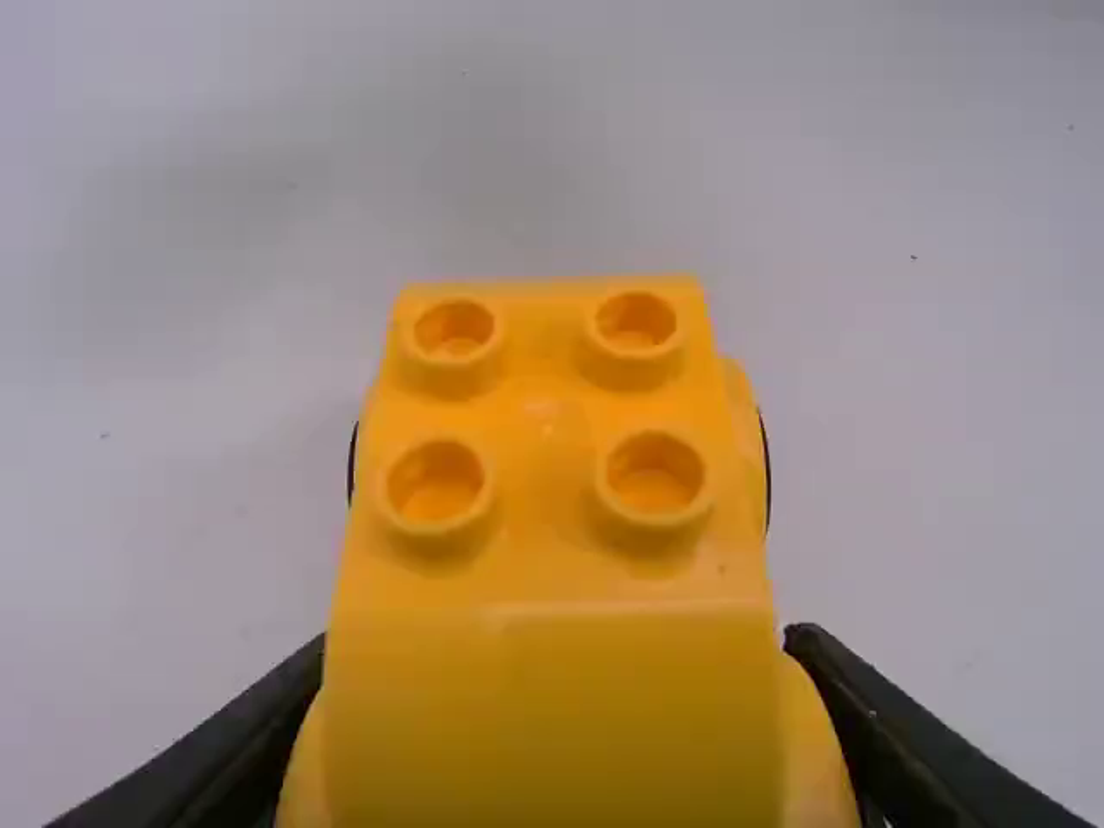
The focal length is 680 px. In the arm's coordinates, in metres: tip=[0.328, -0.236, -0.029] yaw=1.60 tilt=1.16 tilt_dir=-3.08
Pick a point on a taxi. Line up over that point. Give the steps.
Taxi: at (544, 552)
Where the gripper would land: (570, 665)
Error right in the picture ≈ 0.002 m
Error up in the picture ≈ -0.009 m (measured in the arm's xy plane; from this camera angle, the point appears above the landing spot)
Picture right, in the arm's axes = (cos(yaw), sin(yaw)) = (cos(1.60), sin(1.60)) = (-0.029, 1.000)
Picture up, in the arm's axes = (-sin(yaw), cos(yaw)) = (-1.000, -0.029)
Move = error right · picture right + error up · picture up = 0.002 · (-0.029, 1.000) + (-0.009) · (-1.000, -0.029) = (0.009, 0.002) m
Target = tip + move = (0.328, -0.236) + (0.009, 0.002) = (0.337, -0.234) m
Distance to move = √(0.009² + 0.002²) = 0.009 m
Lined up before the move (within 0.02 m)? 0.009 < 0.02, so yes
